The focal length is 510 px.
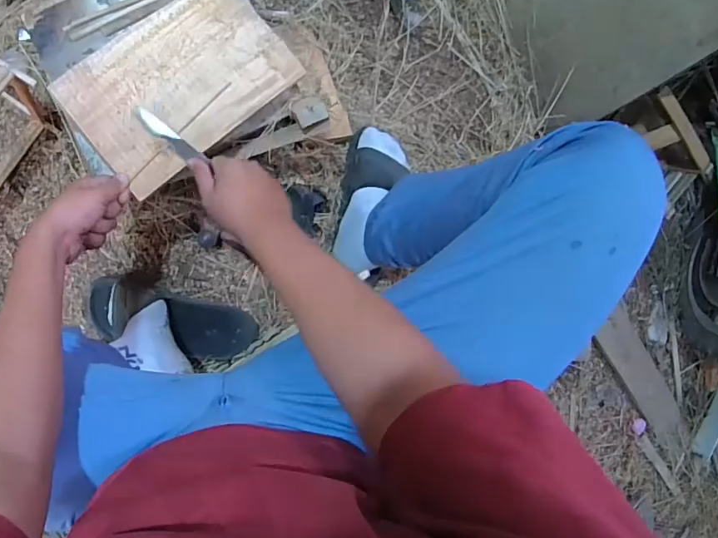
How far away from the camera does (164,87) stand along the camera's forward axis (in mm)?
572

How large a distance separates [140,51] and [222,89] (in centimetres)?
11.7

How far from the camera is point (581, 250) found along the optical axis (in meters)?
0.406

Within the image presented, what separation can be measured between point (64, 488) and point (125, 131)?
412 mm

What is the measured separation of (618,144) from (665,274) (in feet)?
2.645

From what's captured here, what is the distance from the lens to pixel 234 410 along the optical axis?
0.426 meters

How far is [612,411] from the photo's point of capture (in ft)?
3.316

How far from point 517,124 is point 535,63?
0.128m

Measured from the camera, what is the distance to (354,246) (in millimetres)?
770

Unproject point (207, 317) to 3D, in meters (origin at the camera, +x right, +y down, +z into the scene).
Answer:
(-0.242, 0.080, 0.797)

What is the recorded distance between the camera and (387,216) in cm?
71.7

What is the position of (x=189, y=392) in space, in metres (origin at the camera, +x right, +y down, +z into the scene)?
(-0.153, 0.117, 0.446)

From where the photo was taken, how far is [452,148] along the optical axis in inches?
36.14

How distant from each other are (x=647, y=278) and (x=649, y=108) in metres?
0.360

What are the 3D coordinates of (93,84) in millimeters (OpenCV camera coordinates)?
(-315, -230, 535)

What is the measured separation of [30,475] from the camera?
11.51 inches

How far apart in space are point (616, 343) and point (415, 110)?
63.7cm

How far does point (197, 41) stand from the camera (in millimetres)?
592
